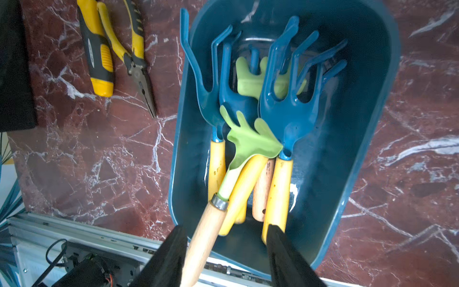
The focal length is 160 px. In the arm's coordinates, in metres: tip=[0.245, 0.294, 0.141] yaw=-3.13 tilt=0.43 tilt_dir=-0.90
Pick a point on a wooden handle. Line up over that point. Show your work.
Wooden handle: pixel (263, 182)
Where the gripper would land: (247, 181)
Offset right in the picture ≈ 0.017 m
Offset up in the picture ≈ -0.007 m
Picture right, in the arm's axes = (cos(yaw), sin(yaw)) = (cos(-3.13), sin(-3.13)) = (-1.000, -0.012)
Picture up, in the arm's axes = (-sin(yaw), cos(yaw)) = (0.012, -1.000)
Move = offset right × picture right + offset up × picture up = 0.017 × (-1.000, -0.012) + (-0.007) × (0.012, -1.000) = (-0.017, 0.007) m
New position = tip + move = (0.245, 0.294) + (-0.017, 0.007) = (0.228, 0.301) m
Length of the move = √((-0.017)² + 0.007²) = 0.018 m
Already lined up (within 0.02 m)? 0.018 < 0.02, so yes
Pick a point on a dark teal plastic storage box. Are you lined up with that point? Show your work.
Dark teal plastic storage box: pixel (329, 152)
Where the gripper would land: (247, 181)
Offset right in the picture ≈ 0.084 m
Offset up in the picture ≈ 0.029 m
Picture right, in the arm's axes = (cos(yaw), sin(yaw)) = (cos(-3.13), sin(-3.13)) = (-1.000, -0.012)
Picture up, in the arm's axes = (-sin(yaw), cos(yaw)) = (0.012, -1.000)
Move = offset right × picture right + offset up × picture up = 0.084 × (-1.000, -0.012) + 0.029 × (0.012, -1.000) = (-0.084, -0.030) m
New position = tip + move = (0.245, 0.294) + (-0.084, -0.030) = (0.161, 0.264) m
Length of the move = √((-0.084)² + (-0.030)²) = 0.089 m
Lined up (within 0.02 m)? 0.089 ≥ 0.02, so no
